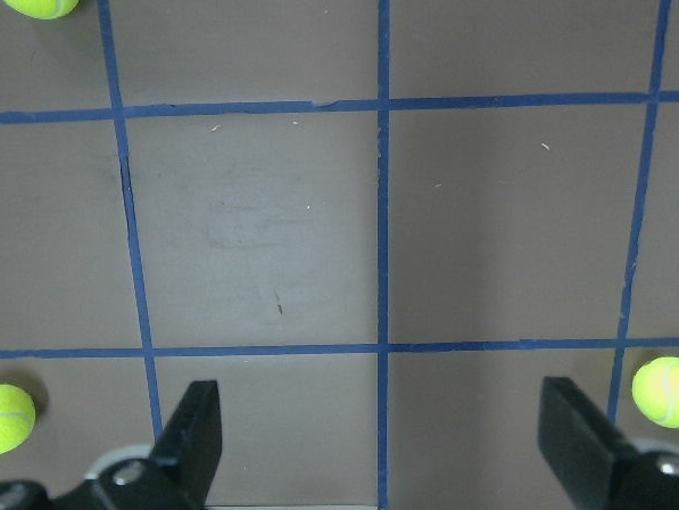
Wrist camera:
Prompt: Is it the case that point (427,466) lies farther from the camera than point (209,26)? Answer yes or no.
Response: yes

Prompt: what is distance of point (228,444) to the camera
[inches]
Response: 22.8 inches

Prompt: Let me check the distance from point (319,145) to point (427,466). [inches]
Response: 14.3 inches

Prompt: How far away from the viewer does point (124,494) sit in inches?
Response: 3.7 inches

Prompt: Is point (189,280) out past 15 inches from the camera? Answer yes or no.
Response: yes

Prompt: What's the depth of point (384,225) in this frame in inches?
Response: 20.1 inches

